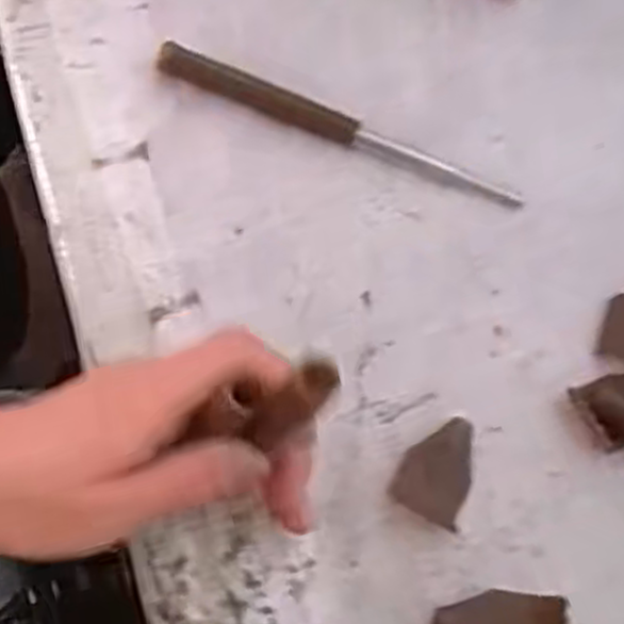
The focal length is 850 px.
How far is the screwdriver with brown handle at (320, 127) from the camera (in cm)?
38.3
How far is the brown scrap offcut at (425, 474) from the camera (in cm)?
32.5
